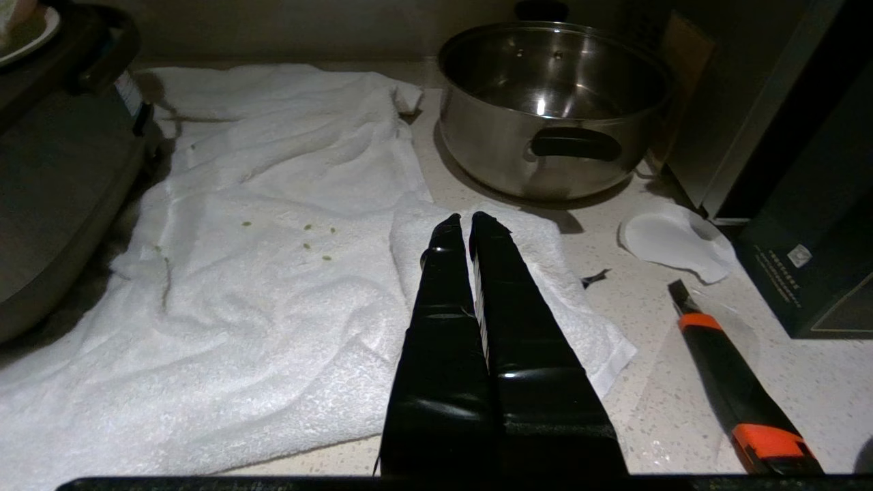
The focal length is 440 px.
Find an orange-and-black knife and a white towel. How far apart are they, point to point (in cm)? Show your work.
Orange-and-black knife: pixel (774, 452), depth ≈ 27.8 cm
White towel: pixel (219, 370), depth ≈ 32.1 cm
Gap in the image plane ≈ 37.2 cm
Depth gap = 32.1 - 27.8 = 4.3 cm
Straight-line distance = √(gap in the image plane² + depth gap²) = √(37.2² + 4.3²) = 37.4 cm
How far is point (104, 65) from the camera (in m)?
0.368
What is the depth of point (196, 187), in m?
0.460
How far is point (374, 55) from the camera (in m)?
0.655
